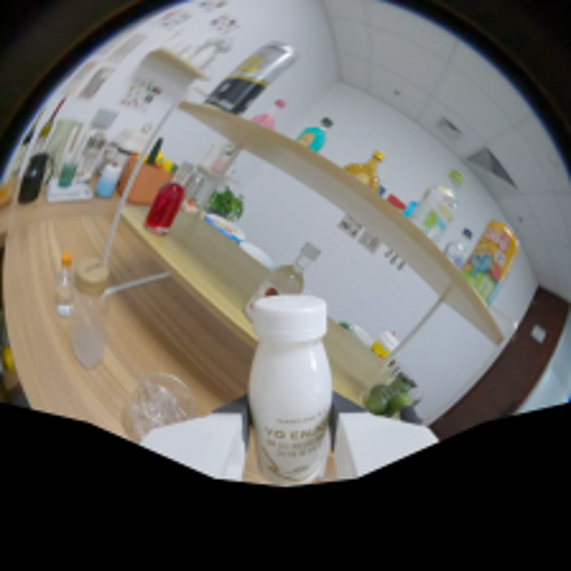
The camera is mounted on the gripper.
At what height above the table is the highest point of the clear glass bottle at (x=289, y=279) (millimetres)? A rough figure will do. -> It reaches 254 millimeters.
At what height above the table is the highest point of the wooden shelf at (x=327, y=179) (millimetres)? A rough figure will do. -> Its top is 326 millimeters up.
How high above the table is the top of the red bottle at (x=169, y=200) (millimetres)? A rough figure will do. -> It reaches 232 millimeters.
